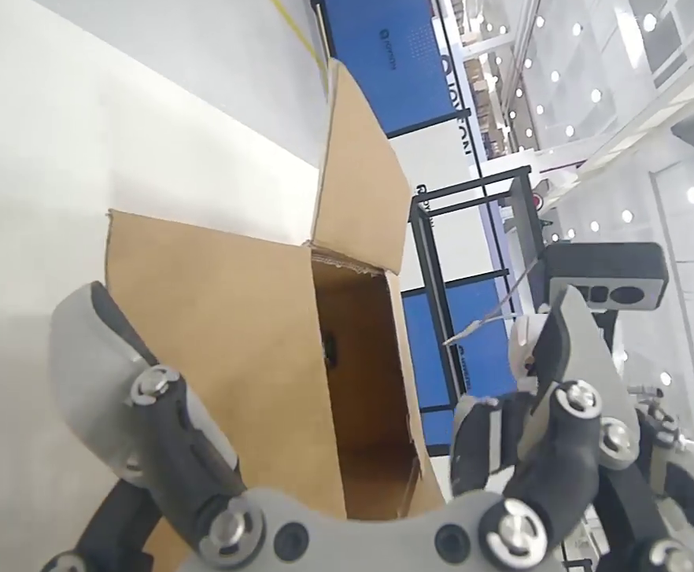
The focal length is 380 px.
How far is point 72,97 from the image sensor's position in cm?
27.4

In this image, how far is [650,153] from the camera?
430.4cm

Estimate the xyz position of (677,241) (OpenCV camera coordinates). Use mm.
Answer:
(4041, -534, 4173)

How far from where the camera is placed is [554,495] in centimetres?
6.4

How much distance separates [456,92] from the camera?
3.199m

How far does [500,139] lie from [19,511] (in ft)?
19.487

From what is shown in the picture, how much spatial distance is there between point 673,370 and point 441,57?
480.7 cm

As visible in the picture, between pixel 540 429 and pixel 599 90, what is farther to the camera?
pixel 599 90

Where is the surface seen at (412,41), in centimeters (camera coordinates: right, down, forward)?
(59.0, -221.9, 327.4)

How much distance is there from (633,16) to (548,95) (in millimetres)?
1615

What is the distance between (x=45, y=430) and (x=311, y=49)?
357.5 cm

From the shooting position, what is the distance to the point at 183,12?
58.98 inches

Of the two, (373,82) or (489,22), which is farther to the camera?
(489,22)

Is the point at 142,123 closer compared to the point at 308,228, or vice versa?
the point at 142,123

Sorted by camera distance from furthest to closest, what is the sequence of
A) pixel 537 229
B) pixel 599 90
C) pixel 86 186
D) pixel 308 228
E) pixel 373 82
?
pixel 599 90 → pixel 373 82 → pixel 537 229 → pixel 308 228 → pixel 86 186

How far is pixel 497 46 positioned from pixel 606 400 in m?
6.227

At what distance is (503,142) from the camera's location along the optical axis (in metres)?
5.173

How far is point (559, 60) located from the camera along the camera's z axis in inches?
187.18

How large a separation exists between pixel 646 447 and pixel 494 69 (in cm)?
614.3

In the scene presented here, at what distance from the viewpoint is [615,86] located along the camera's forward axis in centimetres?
404.5

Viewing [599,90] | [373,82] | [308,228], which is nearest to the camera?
[308,228]

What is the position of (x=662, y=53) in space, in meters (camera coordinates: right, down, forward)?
(3.306, -2.445, 3.476)

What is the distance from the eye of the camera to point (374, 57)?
339.5 cm
